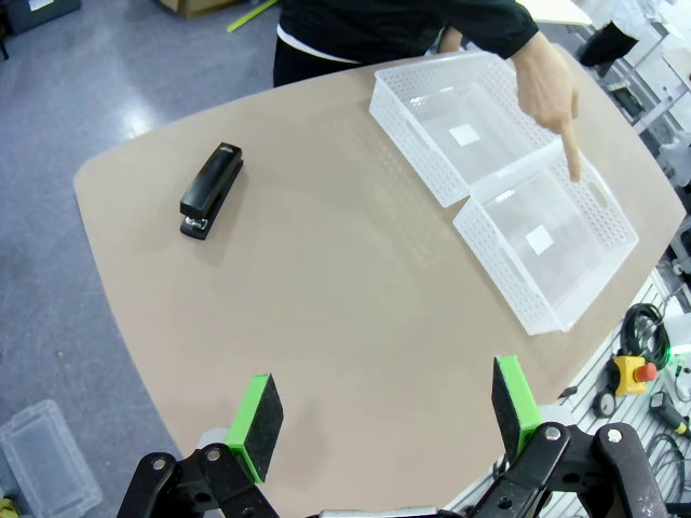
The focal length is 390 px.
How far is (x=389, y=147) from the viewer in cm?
55.4

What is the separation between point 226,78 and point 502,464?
1887 millimetres

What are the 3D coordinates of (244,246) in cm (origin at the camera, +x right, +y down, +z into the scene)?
(-11.9, -2.1, 44.6)

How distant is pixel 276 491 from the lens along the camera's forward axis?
354 mm

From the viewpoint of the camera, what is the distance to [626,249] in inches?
20.60

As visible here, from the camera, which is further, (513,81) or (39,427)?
(39,427)

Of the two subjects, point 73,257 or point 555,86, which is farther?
point 73,257

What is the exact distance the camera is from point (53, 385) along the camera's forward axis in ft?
3.439

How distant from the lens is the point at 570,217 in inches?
23.71

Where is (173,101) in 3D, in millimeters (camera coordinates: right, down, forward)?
(-803, -756, 1587)

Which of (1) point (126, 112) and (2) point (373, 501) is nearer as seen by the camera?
(2) point (373, 501)

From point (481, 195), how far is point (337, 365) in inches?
11.55

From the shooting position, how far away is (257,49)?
5.974 feet

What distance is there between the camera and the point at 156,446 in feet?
3.550

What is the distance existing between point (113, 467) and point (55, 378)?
375 millimetres

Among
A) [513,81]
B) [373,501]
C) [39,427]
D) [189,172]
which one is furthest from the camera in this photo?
[39,427]

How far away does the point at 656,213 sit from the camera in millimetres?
710

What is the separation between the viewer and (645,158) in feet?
2.576

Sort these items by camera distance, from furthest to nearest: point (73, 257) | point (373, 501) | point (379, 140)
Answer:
point (73, 257), point (379, 140), point (373, 501)

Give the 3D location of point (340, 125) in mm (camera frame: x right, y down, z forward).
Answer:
(-8, -203, 547)

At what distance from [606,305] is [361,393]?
1.476 ft

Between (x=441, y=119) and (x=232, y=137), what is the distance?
334mm

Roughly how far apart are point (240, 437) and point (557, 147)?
63.7cm
